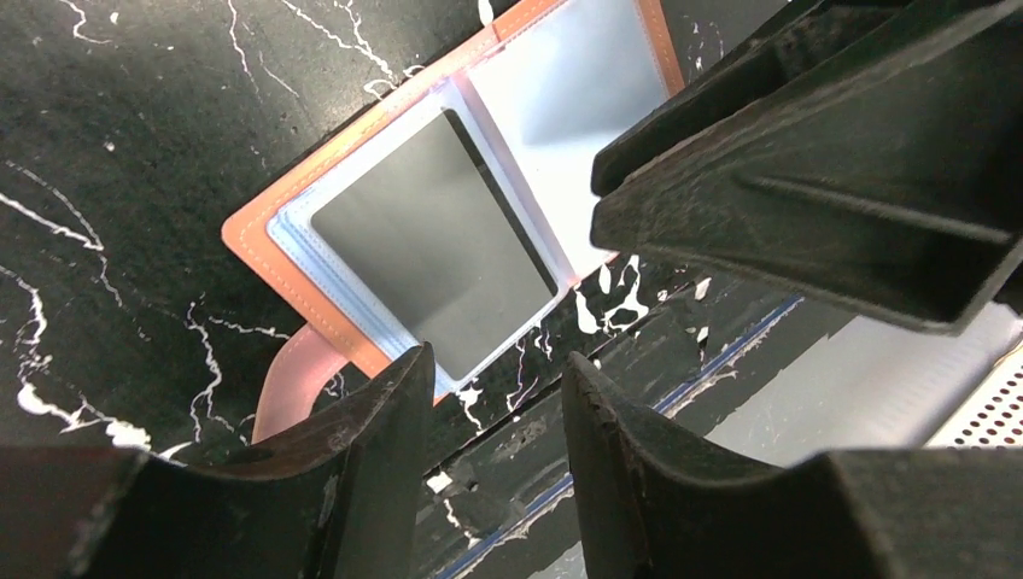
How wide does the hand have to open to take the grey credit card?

Roughly 2.1 inches

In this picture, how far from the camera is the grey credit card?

Roughly 6.5 inches

